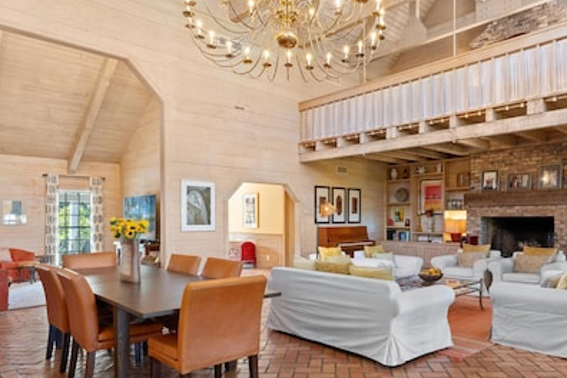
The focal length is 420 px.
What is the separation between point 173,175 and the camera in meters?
7.20

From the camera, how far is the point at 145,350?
3981 mm

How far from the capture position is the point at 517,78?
5.59 meters

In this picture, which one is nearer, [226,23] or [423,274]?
[423,274]

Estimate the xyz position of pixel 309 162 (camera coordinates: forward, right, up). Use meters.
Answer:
(9.09, 0.61, 0.54)

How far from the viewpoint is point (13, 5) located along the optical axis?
19.8 feet

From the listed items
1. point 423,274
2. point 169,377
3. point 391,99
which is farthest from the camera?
point 391,99

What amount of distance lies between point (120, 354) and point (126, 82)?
7068 millimetres

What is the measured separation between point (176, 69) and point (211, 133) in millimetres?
1156

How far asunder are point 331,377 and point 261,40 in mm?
7006

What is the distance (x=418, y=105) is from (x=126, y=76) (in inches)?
220

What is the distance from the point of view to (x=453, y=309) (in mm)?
5337

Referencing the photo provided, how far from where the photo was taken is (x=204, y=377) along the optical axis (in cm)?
335

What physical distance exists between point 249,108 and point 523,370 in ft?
21.2

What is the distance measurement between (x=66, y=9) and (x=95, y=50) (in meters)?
0.59

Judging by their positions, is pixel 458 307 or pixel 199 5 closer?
pixel 458 307

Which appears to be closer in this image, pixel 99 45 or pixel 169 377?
pixel 169 377

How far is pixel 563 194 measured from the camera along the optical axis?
271 inches

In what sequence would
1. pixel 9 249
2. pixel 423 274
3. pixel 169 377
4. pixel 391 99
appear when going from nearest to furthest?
pixel 169 377 → pixel 423 274 → pixel 391 99 → pixel 9 249

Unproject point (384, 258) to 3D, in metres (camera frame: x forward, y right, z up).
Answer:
(7.11, 1.76, -1.20)

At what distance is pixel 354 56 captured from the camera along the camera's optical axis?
1017 centimetres

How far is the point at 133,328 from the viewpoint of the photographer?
127 inches

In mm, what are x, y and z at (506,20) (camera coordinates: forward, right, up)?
(9135, 4928, 3692)
